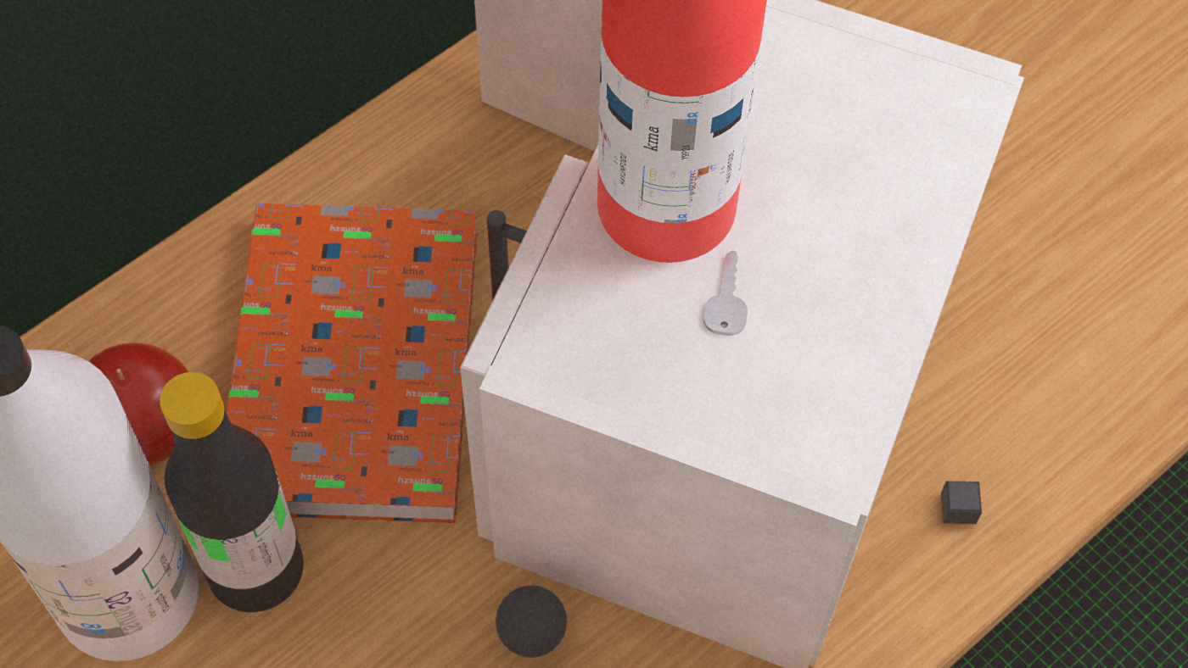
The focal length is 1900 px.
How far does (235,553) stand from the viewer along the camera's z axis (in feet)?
3.528

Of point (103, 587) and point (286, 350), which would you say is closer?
point (103, 587)

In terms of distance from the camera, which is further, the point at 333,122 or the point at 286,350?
the point at 333,122

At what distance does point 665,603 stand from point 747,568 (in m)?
0.105

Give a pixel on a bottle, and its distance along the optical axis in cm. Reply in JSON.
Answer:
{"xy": [228, 499], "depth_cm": 102.6}

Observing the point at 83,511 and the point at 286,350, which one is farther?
the point at 286,350

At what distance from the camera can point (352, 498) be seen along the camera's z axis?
116.7cm

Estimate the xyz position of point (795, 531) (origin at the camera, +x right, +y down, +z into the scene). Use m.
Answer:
(0.103, 0.102, 0.974)

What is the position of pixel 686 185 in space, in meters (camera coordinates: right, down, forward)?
(0.046, -0.074, 0.947)

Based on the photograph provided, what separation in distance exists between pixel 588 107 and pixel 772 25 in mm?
217

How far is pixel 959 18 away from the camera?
4.537ft

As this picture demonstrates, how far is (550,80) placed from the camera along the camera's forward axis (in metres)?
1.273

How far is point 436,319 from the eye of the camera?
1.228 metres

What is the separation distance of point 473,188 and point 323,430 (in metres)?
0.217

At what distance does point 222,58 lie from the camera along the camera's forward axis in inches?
64.66

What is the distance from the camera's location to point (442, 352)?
3.990 feet

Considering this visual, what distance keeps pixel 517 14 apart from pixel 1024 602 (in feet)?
3.136

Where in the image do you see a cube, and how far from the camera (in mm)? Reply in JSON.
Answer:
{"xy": [961, 502], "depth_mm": 1175}

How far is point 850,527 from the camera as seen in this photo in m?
0.944
